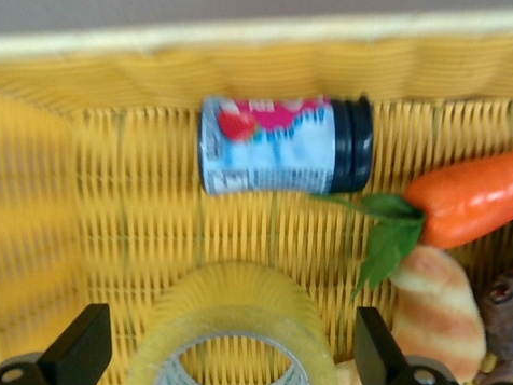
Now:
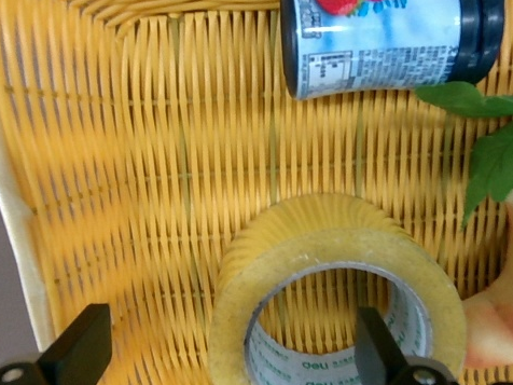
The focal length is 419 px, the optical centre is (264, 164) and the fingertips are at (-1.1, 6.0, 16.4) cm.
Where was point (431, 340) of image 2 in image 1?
out of view
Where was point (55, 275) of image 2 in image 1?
[1, 326]
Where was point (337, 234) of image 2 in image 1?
[233, 310]
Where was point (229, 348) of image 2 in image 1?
out of view
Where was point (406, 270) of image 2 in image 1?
[290, 341]
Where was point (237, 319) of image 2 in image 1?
[148, 371]
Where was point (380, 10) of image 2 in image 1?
[272, 139]
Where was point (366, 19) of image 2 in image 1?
[260, 147]
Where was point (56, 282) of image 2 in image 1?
[2, 331]
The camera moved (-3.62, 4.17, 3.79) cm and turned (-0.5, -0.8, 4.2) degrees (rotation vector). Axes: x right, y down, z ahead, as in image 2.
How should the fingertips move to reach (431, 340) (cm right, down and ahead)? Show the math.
Match in image 1: out of view, so can't triangulate
Depth by eye ≈ 17.8 cm
Right of the camera ≈ 7.2 cm
Down from the camera ≈ 7.6 cm
From the fingertips = (right, down, depth) − fingertips = (7.2, 7.6, 17.8) − (-1.1, 6.0, 16.4) = (8.3, 1.6, 1.4) cm
Is that point where the fingertips would close? no
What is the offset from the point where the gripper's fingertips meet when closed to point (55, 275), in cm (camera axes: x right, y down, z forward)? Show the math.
Match in image 1: (1, 326)
Lens distortion: small
With the camera's turn undone = (1, 326) rotated by (0.5, 0.8, -4.2) degrees = (22, 339)
Disparity in y = 339 − 275 = 64 px
Pixels from centre = 339 − 164 = 175 px
Depth = (focal length × move down − pixels from centre × move ahead) / disparity = (419 × 4.17 − 175 × 3.79) / 64 = (1747.23 − 663.25) / 64 = 1083.98 / 64 = 16.9 cm
Right of the camera ≈ -8.5 cm
Down from the camera ≈ 4.6 cm
From the fingertips = (right, down, depth) − fingertips = (-8.5, 4.6, 16.9) − (-1.1, 6.0, 16.4) = (-7.4, -1.4, 0.5) cm
Is that point where the fingertips would close? no
